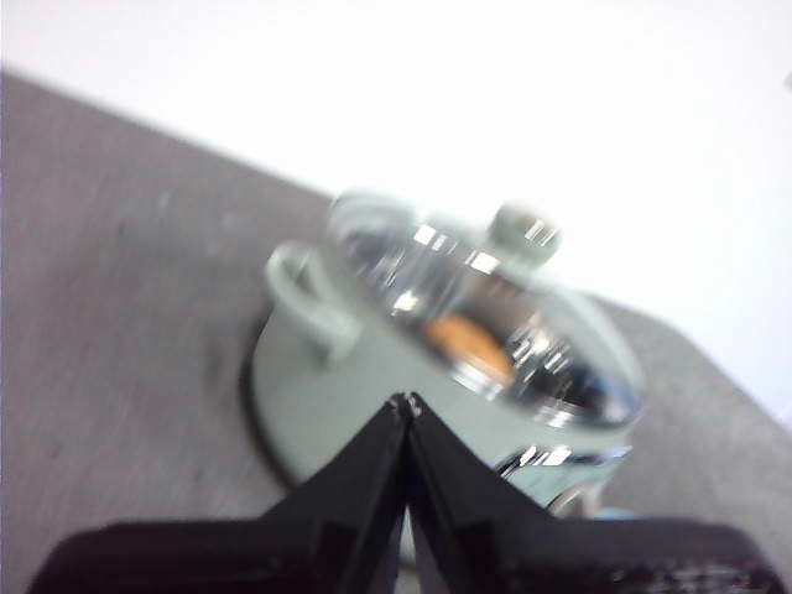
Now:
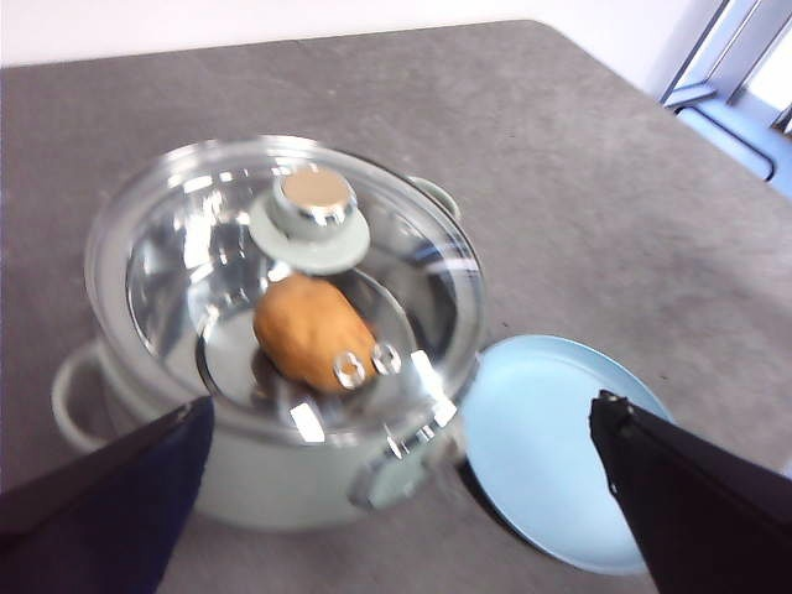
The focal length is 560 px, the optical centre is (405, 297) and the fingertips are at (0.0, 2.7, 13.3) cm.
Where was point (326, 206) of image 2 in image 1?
[542, 223]
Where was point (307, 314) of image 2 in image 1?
[469, 340]
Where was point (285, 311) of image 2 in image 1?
[451, 329]
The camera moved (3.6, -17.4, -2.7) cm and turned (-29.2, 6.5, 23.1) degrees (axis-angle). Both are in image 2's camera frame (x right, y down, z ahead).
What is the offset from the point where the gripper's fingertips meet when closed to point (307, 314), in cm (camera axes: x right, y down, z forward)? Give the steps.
Match in image 1: (469, 340)
Lens distortion: small
With the camera's turn undone = (469, 340) rotated by (29.2, -6.5, -23.1) degrees = (360, 28)
Shift in y = 28 - 314 = -286 px
Pixels from centre = 28 - 297 = -269 px
Depth = (focal length * move down - pixels from centre * move ahead) / shift = (560 * (-17.4) - (-269) * (-2.7)) / (-286) = (-9744 - 726.3) / (-286) = -10470.3 / (-286) = 36.6 cm
Right of the camera = (x - centre x) * depth / focal length = (307 - 405) * 36.6 / 560 = -6.4 cm
Down from the camera = (y - centre y) * depth / focal length = (314 - 297) * 36.6 / 560 = 1.1 cm
From the fingertips = (right, down, depth) - fingertips = (-6.4, 1.1, 36.6) - (0.0, 2.7, 13.3) = (-6.4, -1.6, 23.3) cm
Between the fingers? no
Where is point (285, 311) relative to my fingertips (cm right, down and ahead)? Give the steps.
Match in image 1: (451, 329)
Lens distortion: small
With the camera's turn undone = (451, 329) rotated by (29.2, -6.5, -23.1) degrees = (337, 23)
Shift in y = 23 - 311 = -288 px
Pixels from centre = 23 - 297 = -274 px
Depth = (focal length * move down - pixels from centre * move ahead) / shift = (560 * (-17.4) - (-274) * (-2.7)) / (-288) = (-9744 - 739.8) / (-288) = -10483.8 / (-288) = 36.4 cm
Right of the camera = (x - centre x) * depth / focal length = (285 - 405) * 36.4 / 560 = -7.8 cm
Down from the camera = (y - centre y) * depth / focal length = (311 - 297) * 36.4 / 560 = 0.9 cm
From the fingertips = (right, down, depth) - fingertips = (-7.8, 0.9, 36.4) - (0.0, 2.7, 13.3) = (-7.8, -1.8, 23.1) cm
Between the fingers? no
